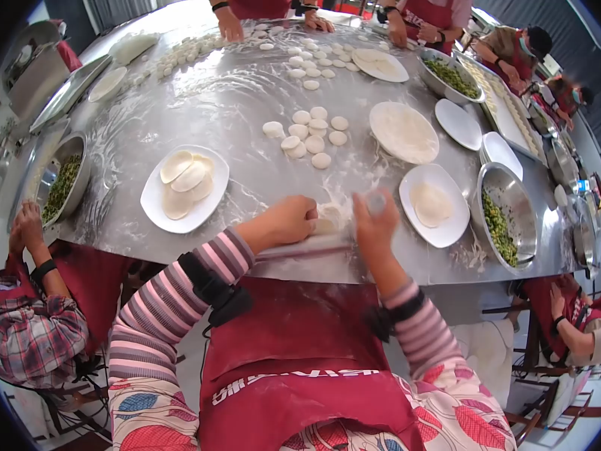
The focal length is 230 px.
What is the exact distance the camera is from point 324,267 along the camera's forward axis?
1.312 ft

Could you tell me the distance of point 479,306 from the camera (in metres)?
1.12

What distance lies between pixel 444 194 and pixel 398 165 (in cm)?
12.5

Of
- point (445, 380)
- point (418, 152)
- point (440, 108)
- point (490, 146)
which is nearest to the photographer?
point (445, 380)

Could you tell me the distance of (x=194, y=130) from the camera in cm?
46.9

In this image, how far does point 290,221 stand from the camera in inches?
12.32

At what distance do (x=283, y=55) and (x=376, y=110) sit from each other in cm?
36.7

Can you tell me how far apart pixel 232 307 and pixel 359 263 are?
0.767 feet

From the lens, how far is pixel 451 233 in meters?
0.43

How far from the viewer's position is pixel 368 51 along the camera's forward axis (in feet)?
1.88

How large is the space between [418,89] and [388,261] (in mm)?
615

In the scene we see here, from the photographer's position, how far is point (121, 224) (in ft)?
1.27

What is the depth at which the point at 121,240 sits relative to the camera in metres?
0.38

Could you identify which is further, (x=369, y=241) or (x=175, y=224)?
(x=175, y=224)

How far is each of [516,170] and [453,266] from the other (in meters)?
0.43

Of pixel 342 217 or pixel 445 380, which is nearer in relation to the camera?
pixel 445 380

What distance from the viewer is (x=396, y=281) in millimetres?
320

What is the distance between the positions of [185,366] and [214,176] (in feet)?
3.20

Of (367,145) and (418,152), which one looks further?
(367,145)

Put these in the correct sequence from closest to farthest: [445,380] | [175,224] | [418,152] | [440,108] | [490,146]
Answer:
[445,380] < [175,224] < [418,152] < [490,146] < [440,108]

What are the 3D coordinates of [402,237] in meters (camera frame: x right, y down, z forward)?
(0.203, 0.024, 0.428)

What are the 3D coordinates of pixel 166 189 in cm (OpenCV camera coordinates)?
(-26.7, -7.1, 40.1)

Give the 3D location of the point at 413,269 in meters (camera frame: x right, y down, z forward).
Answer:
(0.222, 0.087, 0.411)
